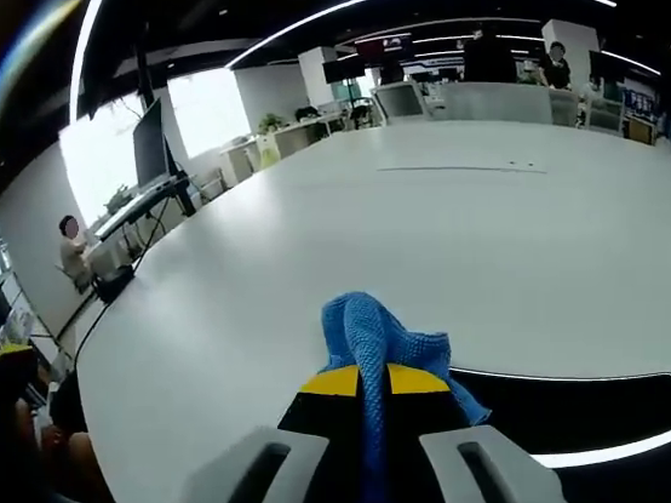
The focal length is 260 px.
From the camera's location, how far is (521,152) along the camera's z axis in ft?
1.227

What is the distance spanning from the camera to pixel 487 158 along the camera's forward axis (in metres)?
0.379

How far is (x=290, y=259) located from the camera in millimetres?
262

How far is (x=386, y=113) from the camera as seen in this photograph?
1862 mm

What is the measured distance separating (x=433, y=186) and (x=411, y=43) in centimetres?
276.4

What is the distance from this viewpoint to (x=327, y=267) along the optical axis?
232 millimetres

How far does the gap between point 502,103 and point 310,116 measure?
3982 millimetres

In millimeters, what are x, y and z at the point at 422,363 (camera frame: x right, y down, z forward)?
(40, 54, 109)

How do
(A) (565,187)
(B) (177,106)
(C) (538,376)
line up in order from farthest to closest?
(B) (177,106), (A) (565,187), (C) (538,376)

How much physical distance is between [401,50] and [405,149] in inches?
97.34

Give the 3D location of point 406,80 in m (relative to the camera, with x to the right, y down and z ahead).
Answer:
(0.485, -1.257, 1.520)

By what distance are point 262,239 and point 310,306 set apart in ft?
0.528

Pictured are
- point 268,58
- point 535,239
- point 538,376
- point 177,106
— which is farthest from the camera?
point 268,58

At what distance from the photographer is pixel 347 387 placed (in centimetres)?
8.4

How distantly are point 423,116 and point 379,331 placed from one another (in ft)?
6.457

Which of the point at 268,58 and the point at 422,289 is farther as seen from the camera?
the point at 268,58

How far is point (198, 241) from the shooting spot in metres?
0.404

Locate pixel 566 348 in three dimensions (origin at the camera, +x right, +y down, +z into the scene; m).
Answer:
(0.130, 0.057, 0.094)

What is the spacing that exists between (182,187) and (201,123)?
4.294 metres

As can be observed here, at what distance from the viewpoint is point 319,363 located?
0.148 m

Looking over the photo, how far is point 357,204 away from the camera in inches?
13.06

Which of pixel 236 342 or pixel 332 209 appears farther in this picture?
pixel 332 209

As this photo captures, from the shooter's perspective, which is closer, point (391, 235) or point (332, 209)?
point (391, 235)
